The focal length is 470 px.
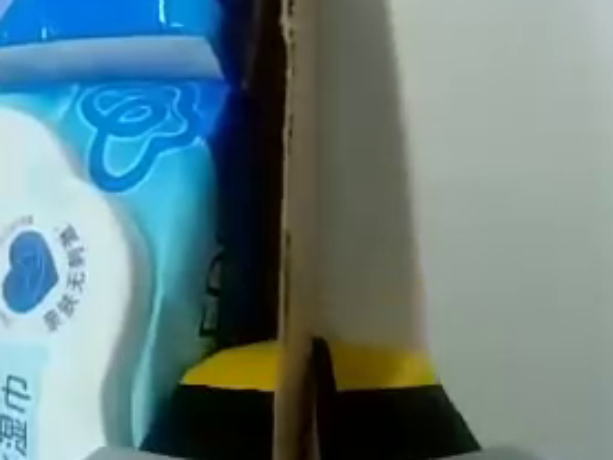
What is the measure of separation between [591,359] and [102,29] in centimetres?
16.8

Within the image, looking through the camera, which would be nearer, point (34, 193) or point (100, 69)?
point (34, 193)

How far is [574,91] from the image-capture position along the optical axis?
0.489 ft

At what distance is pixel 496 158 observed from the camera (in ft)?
0.477

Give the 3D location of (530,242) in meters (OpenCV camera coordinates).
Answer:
(0.070, 0.006, 0.136)

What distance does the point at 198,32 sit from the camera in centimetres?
9.7

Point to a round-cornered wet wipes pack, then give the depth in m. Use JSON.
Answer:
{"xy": [21, 306], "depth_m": 0.077}

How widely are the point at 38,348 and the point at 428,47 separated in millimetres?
156

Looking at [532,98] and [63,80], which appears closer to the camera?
[63,80]

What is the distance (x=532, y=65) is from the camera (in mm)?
154

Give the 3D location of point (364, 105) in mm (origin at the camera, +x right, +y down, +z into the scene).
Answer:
(20, -42, 155)

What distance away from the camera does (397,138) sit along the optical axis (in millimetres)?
151

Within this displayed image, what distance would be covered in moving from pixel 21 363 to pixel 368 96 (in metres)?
0.133

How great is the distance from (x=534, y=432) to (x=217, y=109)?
127mm

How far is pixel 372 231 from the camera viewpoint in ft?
0.468

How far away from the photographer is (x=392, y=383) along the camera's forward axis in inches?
3.39

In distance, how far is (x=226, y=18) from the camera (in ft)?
0.339

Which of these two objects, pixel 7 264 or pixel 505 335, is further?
pixel 505 335
